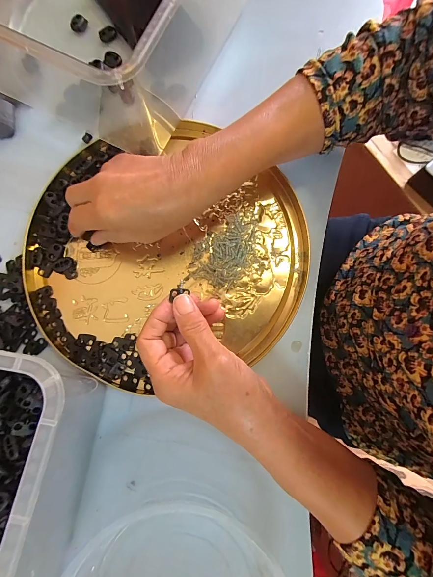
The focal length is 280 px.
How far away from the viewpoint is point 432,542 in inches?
8.54

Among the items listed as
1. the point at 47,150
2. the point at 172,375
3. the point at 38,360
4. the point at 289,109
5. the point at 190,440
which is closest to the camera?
the point at 38,360

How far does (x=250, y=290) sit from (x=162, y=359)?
129 mm

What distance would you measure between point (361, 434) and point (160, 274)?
33.8cm

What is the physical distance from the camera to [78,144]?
33.3cm

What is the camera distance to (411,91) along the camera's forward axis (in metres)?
0.236

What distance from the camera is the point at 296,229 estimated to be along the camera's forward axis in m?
0.316

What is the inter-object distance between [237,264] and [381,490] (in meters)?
0.238

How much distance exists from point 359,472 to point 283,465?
0.081 m

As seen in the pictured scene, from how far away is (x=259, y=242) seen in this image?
1.017 feet

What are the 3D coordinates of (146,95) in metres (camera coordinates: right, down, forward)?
(-0.081, -0.222, 0.319)

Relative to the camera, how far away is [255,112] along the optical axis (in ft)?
0.810

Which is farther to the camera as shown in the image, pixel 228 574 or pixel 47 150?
pixel 47 150

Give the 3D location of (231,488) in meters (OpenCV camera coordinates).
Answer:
(0.014, 0.193, 0.269)

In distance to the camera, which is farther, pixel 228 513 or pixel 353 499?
pixel 228 513

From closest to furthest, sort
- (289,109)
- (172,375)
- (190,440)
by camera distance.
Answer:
(172,375)
(289,109)
(190,440)

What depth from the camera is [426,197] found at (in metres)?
0.561

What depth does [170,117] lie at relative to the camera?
0.328m

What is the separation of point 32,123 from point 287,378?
16.32 inches

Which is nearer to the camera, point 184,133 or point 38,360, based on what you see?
point 38,360

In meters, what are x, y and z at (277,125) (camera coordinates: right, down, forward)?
(0.053, -0.140, 0.239)

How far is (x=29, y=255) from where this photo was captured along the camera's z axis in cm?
30.7

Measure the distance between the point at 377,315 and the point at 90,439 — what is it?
0.322 m
